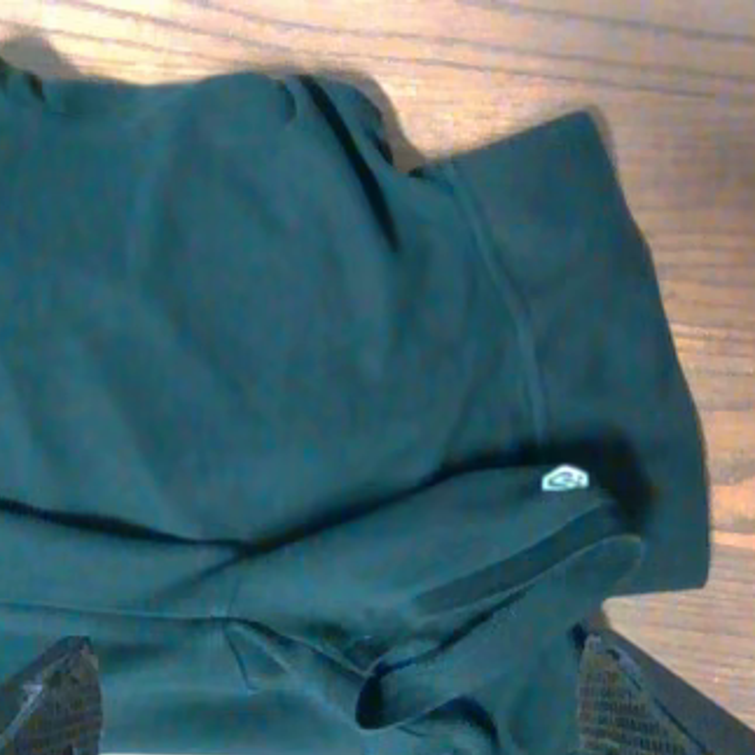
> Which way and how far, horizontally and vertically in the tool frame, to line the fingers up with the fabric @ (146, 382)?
The gripper should go 9.0 cm left and 6.1 cm down.
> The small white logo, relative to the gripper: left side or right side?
Right, as far as I can tell.
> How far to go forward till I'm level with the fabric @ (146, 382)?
Something like 25.8 cm.
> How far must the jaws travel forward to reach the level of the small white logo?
Estimated 19.0 cm.
